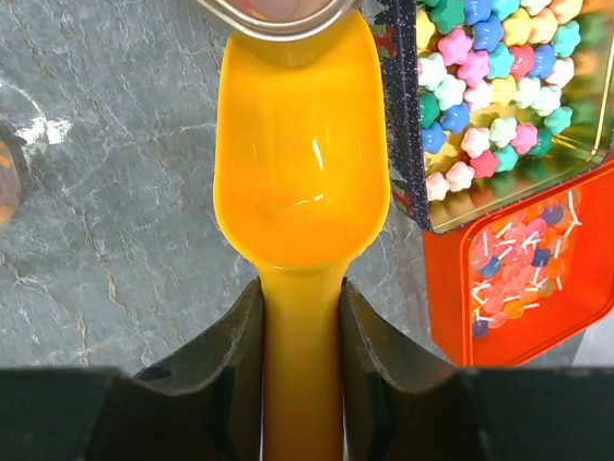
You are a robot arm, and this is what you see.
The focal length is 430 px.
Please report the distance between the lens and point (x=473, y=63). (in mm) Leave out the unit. 291
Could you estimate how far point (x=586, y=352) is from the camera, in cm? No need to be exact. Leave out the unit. 57
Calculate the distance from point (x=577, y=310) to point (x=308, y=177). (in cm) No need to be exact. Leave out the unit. 43
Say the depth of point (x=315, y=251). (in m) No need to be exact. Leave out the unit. 0.12
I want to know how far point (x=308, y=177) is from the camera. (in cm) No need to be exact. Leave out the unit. 14
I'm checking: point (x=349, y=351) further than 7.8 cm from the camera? yes
